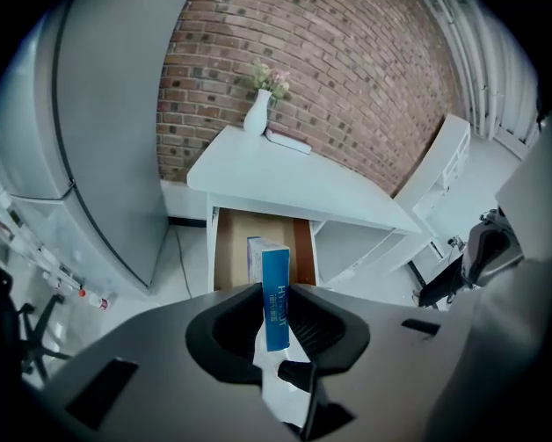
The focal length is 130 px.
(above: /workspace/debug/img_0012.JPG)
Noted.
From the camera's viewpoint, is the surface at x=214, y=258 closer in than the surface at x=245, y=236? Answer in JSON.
{"estimate": true}
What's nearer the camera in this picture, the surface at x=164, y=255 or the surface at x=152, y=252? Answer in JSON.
{"estimate": "surface at x=152, y=252"}
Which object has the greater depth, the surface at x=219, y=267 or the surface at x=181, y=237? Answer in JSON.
{"estimate": "surface at x=181, y=237"}
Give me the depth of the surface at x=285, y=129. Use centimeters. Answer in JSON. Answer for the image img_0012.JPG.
{"estimate_cm": 70}
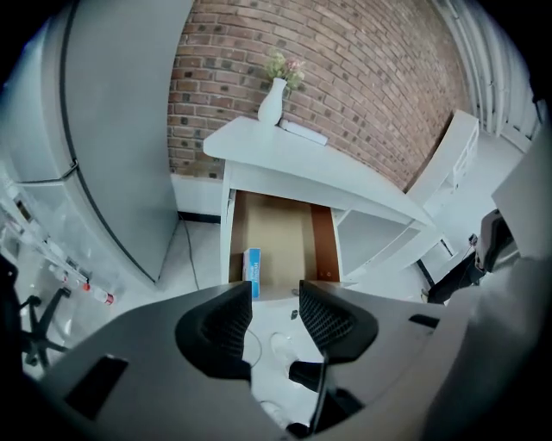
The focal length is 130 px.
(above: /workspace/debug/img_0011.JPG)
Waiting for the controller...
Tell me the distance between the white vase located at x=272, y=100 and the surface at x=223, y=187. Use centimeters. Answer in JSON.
{"estimate_cm": 54}
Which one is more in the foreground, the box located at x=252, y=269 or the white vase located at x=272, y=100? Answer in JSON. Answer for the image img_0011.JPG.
{"estimate": "box"}
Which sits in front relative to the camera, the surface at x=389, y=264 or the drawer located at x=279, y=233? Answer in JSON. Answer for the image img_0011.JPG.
{"estimate": "drawer located at x=279, y=233"}
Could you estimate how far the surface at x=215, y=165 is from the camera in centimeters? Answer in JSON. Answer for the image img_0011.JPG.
{"estimate_cm": 76}
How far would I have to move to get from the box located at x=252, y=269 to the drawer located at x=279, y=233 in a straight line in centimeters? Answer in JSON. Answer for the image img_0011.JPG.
{"estimate_cm": 21}
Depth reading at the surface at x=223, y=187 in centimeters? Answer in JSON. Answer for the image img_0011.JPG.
{"estimate_cm": 24}
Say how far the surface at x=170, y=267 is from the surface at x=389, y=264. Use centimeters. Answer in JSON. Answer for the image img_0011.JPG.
{"estimate_cm": 224}
